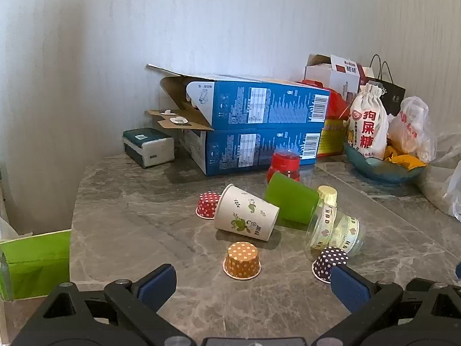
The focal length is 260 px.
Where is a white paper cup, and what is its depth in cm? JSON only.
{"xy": [242, 213], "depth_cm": 35.6}
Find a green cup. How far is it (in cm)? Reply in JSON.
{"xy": [296, 200], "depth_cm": 40.2}
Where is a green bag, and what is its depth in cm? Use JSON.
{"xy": [45, 262], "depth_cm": 31.7}
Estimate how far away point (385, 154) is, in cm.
62.1
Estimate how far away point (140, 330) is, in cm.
6.2
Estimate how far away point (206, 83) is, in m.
0.441
